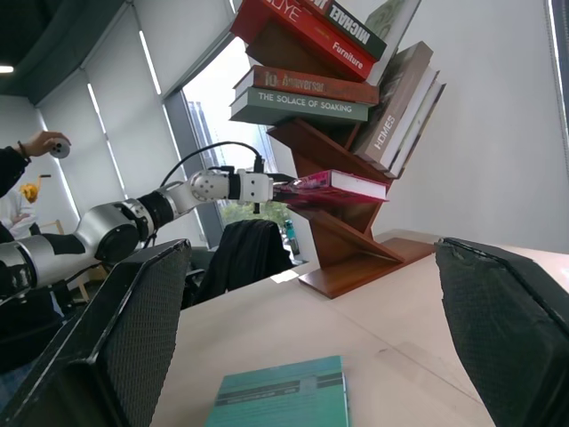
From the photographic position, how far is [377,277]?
27.36 inches

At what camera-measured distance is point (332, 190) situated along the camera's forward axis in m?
0.586

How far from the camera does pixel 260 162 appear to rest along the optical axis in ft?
2.137

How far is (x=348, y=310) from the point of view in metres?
0.599

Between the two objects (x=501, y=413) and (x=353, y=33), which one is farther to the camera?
(x=353, y=33)

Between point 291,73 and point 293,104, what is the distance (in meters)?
0.050

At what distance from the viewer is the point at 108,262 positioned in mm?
482

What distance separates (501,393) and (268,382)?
1.302 feet

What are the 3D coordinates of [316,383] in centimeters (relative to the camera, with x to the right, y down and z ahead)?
(4.0, 19.3, 39.8)

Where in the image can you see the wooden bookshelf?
(342, 239)

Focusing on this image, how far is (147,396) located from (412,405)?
36.9cm

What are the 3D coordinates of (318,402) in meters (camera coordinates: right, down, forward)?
(0.040, 0.199, 0.369)

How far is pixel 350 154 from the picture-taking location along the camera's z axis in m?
0.679

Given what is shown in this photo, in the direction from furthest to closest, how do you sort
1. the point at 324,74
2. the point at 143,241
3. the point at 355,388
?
the point at 324,74
the point at 143,241
the point at 355,388

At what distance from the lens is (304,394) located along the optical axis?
387mm

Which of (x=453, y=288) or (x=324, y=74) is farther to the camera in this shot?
(x=324, y=74)

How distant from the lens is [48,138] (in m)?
0.961
